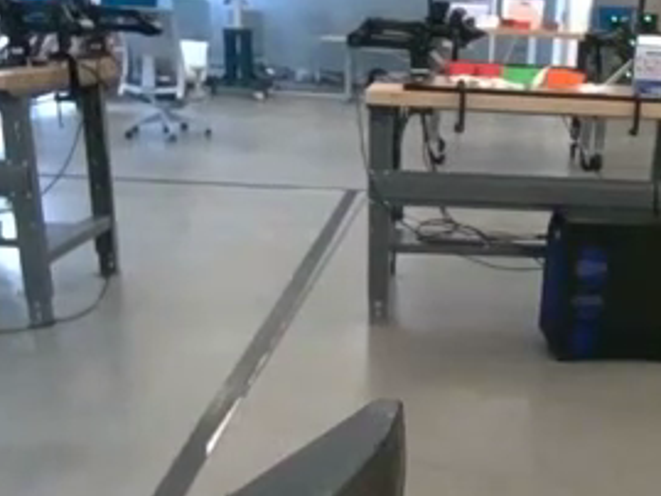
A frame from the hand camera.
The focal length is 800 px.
**Question:** Tell which is farther away: the surface at (200, 337) or the surface at (160, 124).
**Answer:** The surface at (160, 124)

**Question:** Tell which is farther away: the surface at (630, 185) or the surface at (350, 276).
**Answer:** The surface at (350, 276)

**Question:** Tell which is farther away: the surface at (82, 445) or the surface at (124, 119).
**Answer:** The surface at (124, 119)

**Question:** does the camera sit more than 7.3 ft from the surface at (453, 313)
Yes or no?
**Answer:** Yes

**Question:** Estimate the distance that separates the surface at (350, 276) and the surface at (630, 185).
**Answer:** 4.2 ft

